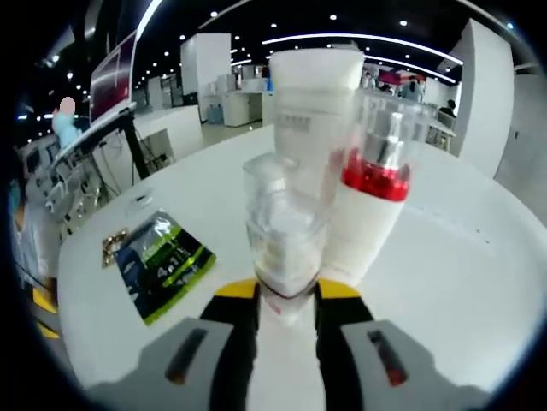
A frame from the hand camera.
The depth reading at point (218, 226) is 22.5 cm.
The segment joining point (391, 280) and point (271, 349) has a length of 14.0 cm.
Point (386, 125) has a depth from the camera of 6.9 cm.
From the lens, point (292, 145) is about 10.1 cm away.
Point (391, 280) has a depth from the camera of 15.7 cm.
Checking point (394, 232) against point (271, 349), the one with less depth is point (271, 349).
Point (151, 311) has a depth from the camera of 11.8 cm.
